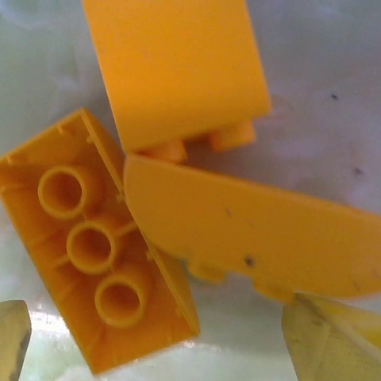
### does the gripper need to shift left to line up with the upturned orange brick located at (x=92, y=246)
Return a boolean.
true

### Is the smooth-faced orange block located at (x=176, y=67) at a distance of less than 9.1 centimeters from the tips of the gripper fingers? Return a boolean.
true

